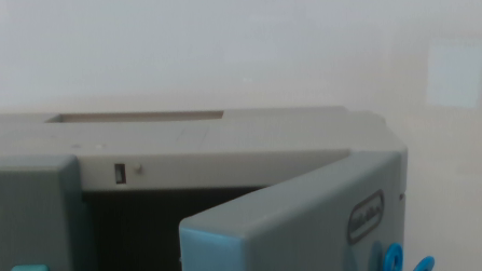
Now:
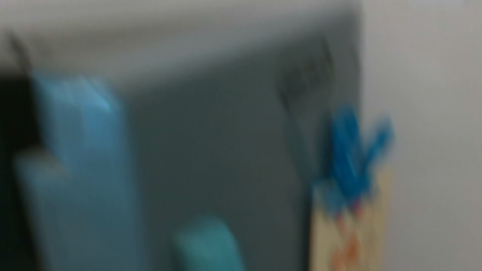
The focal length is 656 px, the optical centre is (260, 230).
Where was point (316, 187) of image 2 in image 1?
out of view
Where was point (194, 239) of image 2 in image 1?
out of view
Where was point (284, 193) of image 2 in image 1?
out of view
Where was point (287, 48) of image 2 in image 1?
[355, 202]
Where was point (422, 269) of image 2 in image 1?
out of view
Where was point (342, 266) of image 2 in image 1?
out of view
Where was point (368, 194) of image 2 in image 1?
out of view
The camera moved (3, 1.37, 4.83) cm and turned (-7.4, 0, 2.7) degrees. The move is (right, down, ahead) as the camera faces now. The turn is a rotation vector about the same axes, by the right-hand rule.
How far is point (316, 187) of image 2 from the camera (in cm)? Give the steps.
Same point in image 1: out of view, so can't triangulate
Depth by eye ≈ 27.3 cm
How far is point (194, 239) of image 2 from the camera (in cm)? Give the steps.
Same point in image 1: out of view, so can't triangulate
Depth by eye ≈ 20.0 cm
